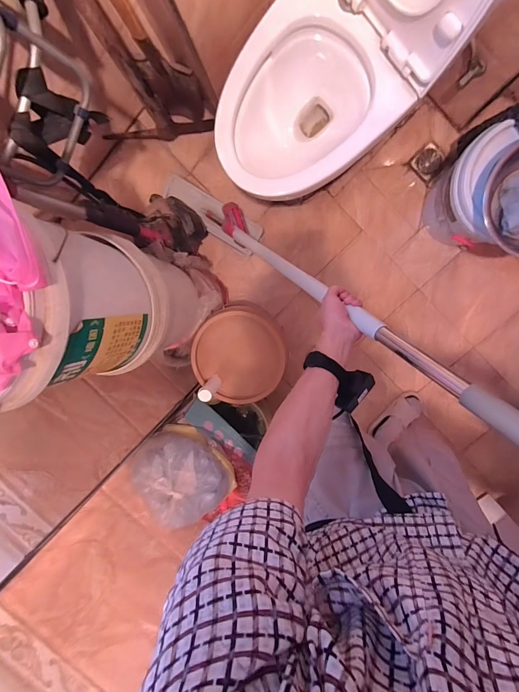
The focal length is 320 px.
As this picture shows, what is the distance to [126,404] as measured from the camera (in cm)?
86.1

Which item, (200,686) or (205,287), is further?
(205,287)

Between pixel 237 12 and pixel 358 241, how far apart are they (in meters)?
0.775

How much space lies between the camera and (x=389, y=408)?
134.5 cm

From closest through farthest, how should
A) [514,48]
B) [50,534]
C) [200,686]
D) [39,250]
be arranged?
[200,686], [39,250], [50,534], [514,48]

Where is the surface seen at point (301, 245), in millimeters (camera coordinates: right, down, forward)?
(167, -400, 1295)

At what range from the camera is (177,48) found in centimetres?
109.4

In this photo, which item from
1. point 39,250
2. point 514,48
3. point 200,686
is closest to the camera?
point 200,686

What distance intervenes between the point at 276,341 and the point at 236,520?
73.5 cm

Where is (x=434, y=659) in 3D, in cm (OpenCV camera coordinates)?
(10.2, 18.3, 18.9)

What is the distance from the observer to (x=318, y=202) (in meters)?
1.261

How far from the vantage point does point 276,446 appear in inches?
15.87

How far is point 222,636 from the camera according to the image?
18.0cm

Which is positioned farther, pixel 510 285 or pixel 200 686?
pixel 510 285

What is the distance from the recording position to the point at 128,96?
45.77 inches

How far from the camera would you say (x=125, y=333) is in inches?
23.00

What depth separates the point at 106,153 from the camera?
1238mm

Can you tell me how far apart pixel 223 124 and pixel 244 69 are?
0.127 m

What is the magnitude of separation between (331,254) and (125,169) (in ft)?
2.911

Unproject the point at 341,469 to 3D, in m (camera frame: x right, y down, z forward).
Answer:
(0.147, 0.222, 0.581)

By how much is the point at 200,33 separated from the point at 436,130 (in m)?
0.907

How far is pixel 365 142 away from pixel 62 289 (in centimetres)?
85.5

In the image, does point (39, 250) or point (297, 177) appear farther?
point (297, 177)
